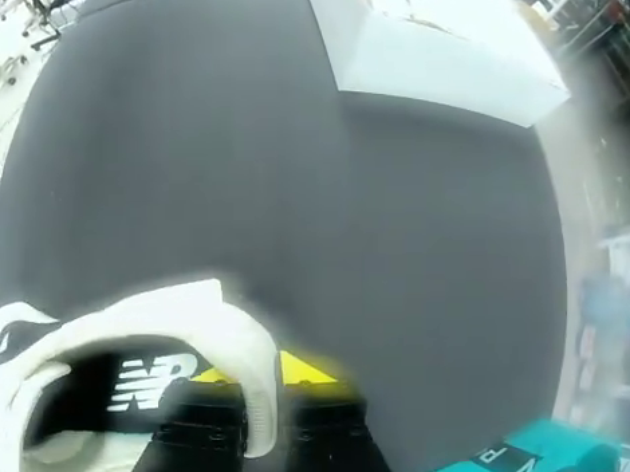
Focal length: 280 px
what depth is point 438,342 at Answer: ~21 centimeters
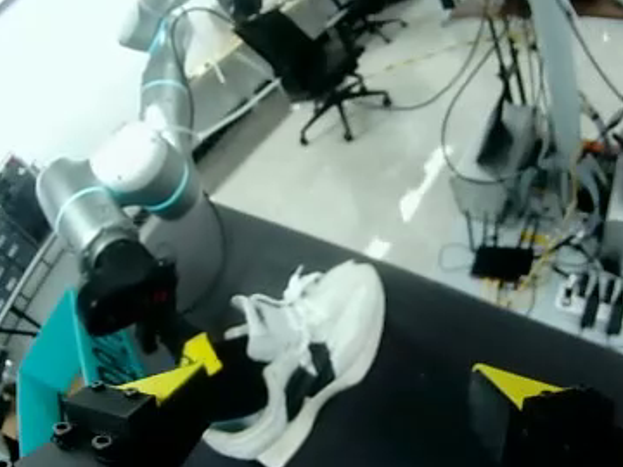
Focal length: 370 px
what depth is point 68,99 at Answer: ~238 centimeters
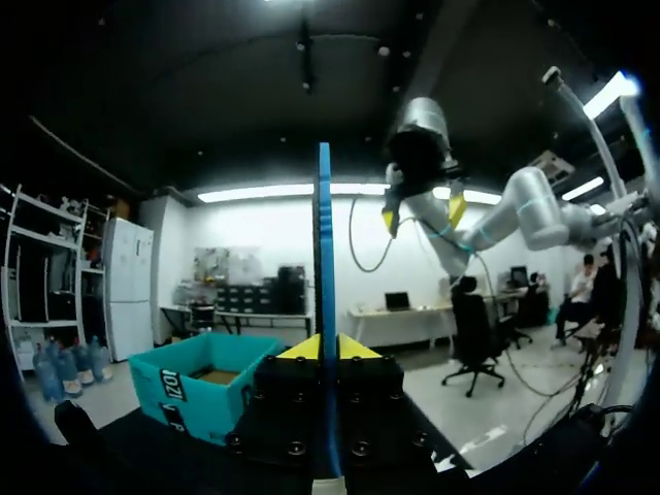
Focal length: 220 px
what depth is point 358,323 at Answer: ~306 centimeters
